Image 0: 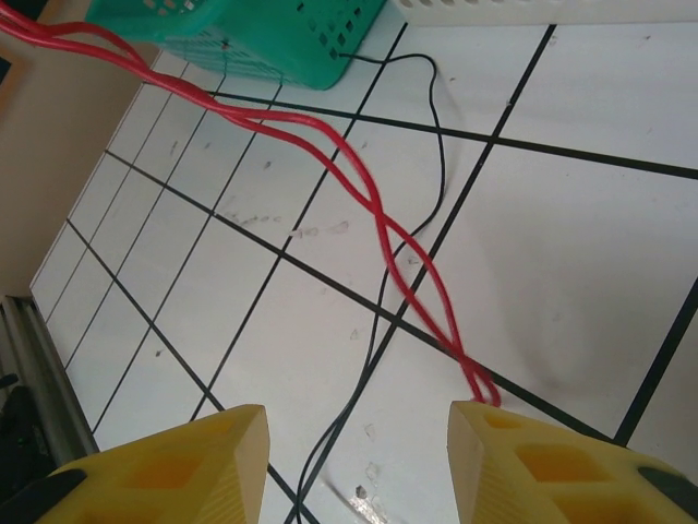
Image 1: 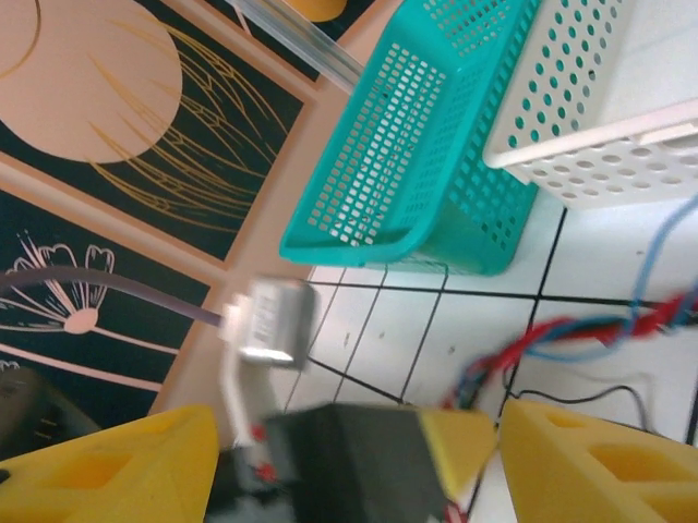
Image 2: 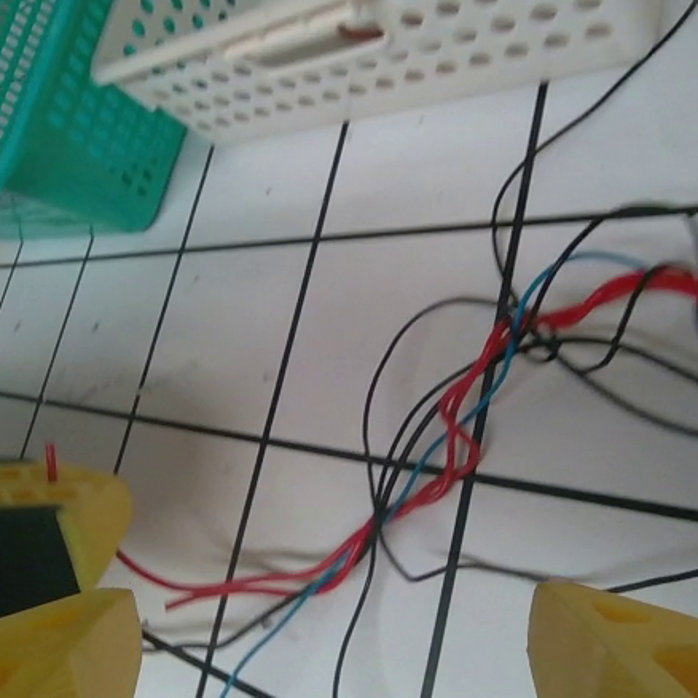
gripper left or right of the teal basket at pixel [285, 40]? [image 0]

Right.

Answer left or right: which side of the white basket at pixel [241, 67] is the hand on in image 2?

Right.

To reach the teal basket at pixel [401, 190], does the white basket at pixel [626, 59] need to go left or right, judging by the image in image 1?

Left.

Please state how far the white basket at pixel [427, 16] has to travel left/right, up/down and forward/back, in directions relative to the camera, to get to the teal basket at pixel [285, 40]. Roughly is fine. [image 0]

83 mm to the left / 16 mm down / 2 mm back.

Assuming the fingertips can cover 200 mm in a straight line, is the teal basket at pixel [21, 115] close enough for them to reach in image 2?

No.

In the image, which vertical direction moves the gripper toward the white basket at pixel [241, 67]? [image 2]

Up.

